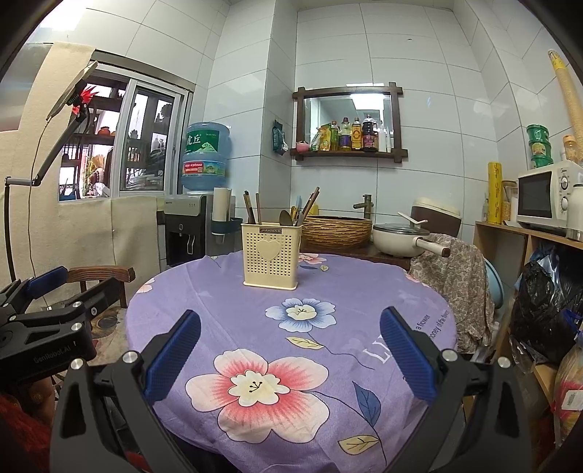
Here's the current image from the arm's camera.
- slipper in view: No
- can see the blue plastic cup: No
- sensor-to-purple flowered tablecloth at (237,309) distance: 41.9 cm
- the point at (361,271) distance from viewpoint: 67.8 cm
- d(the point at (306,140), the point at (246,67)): 68.2 cm
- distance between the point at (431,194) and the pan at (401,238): 59.1 cm
